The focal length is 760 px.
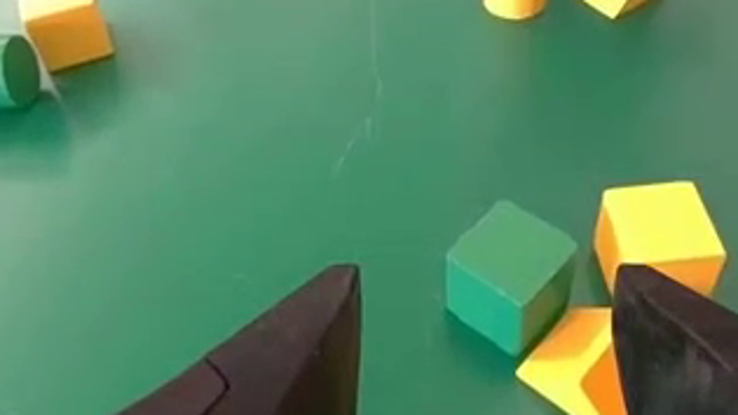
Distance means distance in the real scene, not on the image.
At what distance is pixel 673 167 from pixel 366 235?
0.12 m

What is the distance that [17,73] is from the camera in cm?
33.0

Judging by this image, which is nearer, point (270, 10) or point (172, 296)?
point (172, 296)

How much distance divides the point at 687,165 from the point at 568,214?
0.05 m

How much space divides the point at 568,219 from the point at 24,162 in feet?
0.72

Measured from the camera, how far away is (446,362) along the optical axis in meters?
0.24

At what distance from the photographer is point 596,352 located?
8.58 inches

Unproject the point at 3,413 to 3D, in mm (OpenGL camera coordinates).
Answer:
(-113, -64, -247)

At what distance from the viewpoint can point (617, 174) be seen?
283 millimetres

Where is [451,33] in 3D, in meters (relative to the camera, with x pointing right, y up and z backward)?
(0.039, 0.081, -0.348)

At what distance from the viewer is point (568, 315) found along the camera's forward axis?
241 mm

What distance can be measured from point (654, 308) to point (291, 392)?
46mm

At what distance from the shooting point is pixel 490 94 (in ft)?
1.05

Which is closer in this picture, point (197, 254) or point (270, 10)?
point (197, 254)

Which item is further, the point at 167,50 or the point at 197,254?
the point at 167,50

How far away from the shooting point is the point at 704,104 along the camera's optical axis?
303 mm

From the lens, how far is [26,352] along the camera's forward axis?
0.26 meters
